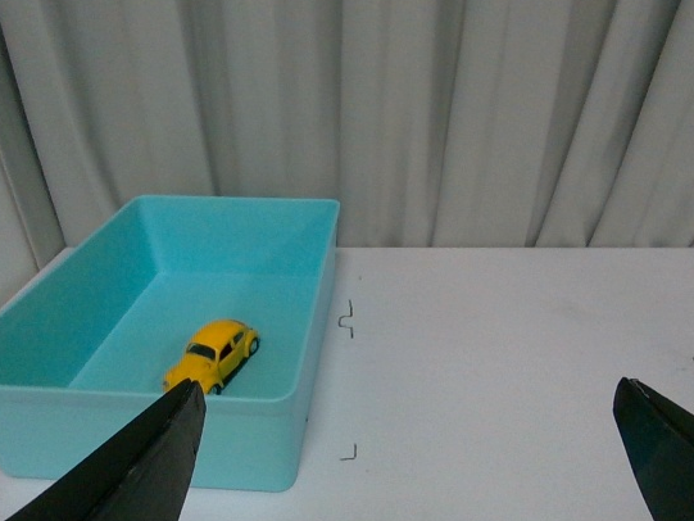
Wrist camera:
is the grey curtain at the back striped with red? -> No, it's plain grey.
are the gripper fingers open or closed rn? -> The gripper fingers are open, spread wide apart.
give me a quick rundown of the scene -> A turquoise plastic bin sits on the left of a white table, with a yellow toy car inside it. The right side of the table is mostly clear apart from a few small dark marks, and a grey curtain hangs behind. Two dark gripper fingers show at the lower left and right edges.
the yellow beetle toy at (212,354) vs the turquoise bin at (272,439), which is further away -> The yellow beetle toy
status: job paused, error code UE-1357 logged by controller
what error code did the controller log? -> The controller logged error code UE-1357.
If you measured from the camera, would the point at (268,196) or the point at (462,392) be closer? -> The point at (462,392)
